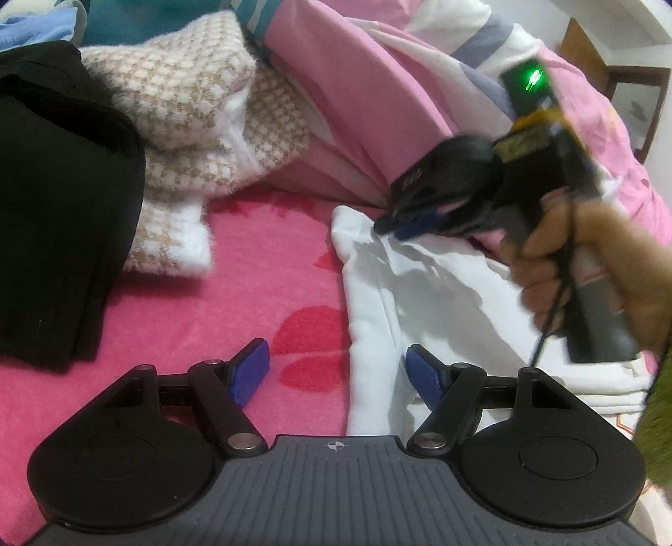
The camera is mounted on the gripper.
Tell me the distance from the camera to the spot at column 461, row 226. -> The camera is 239 millimetres from the spot at column 461, row 226.
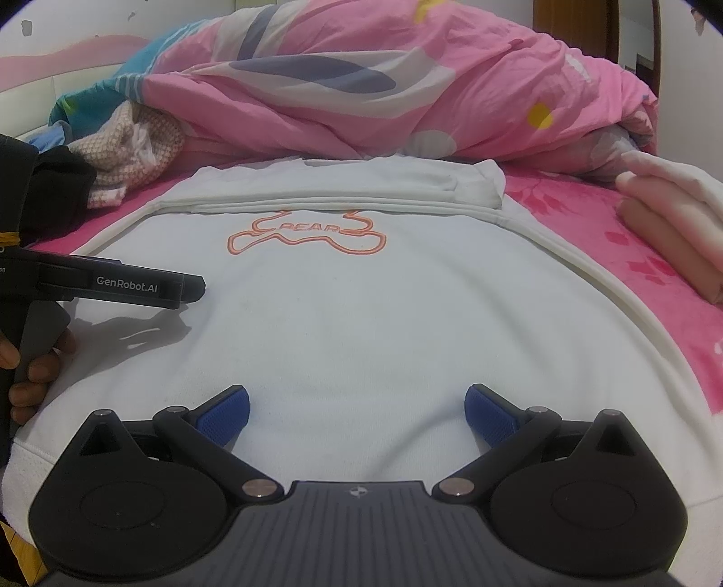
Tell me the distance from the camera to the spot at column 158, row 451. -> The camera is 76 millimetres from the spot at column 158, row 451.
